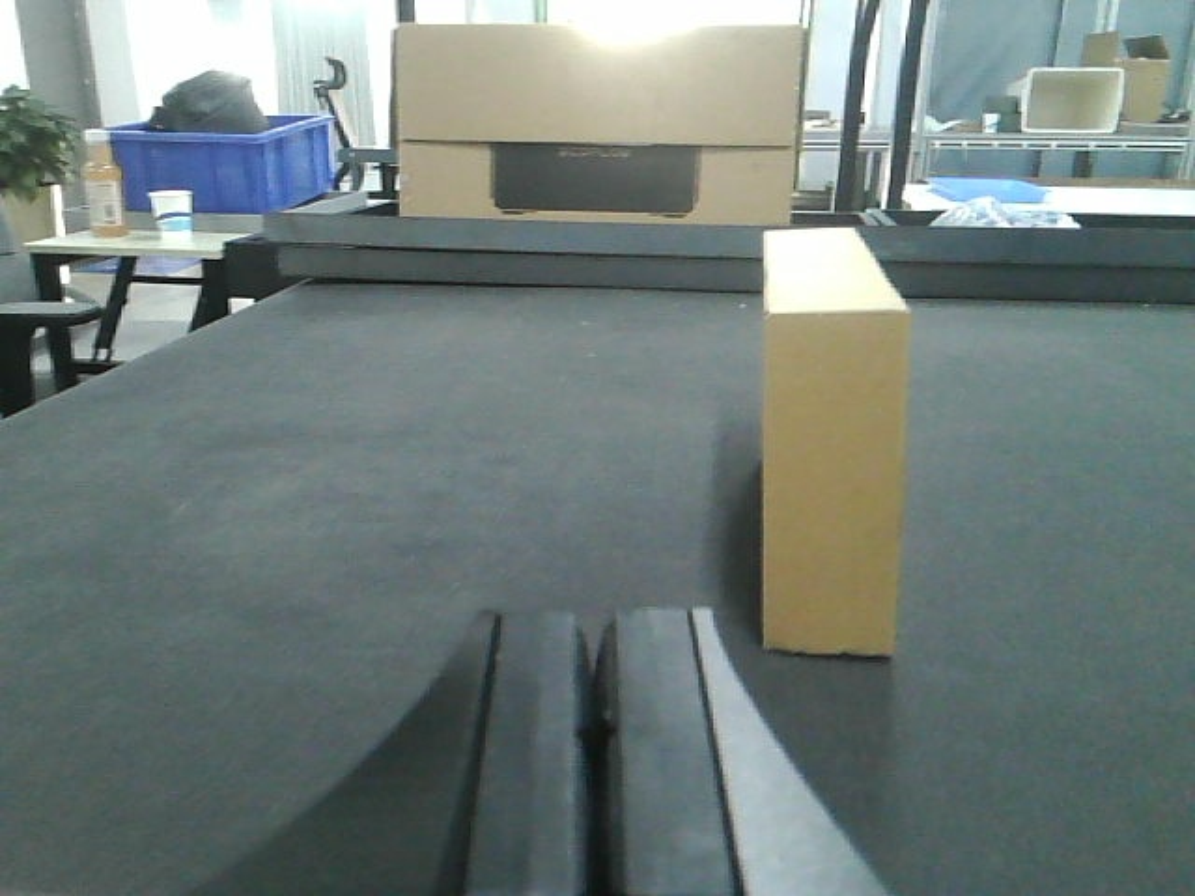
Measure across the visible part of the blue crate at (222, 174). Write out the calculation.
Physical size ≈ 14.2 cm
Opposite edges: (220, 136), (224, 212)
Size in the image = √((224 - 220)² + (212 - 136)²) = 76 px
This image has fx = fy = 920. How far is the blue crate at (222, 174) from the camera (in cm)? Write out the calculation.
Depth = focal length · physical size / size in the image = 920 · 14.2 / 76 = 171.9 cm
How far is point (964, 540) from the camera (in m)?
0.50
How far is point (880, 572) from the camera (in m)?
0.38
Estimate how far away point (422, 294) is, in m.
1.09
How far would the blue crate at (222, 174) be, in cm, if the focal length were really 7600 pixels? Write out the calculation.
Depth = focal length · physical size / size in the image = 7600 · 14.2 / 76 = 1420.0 cm
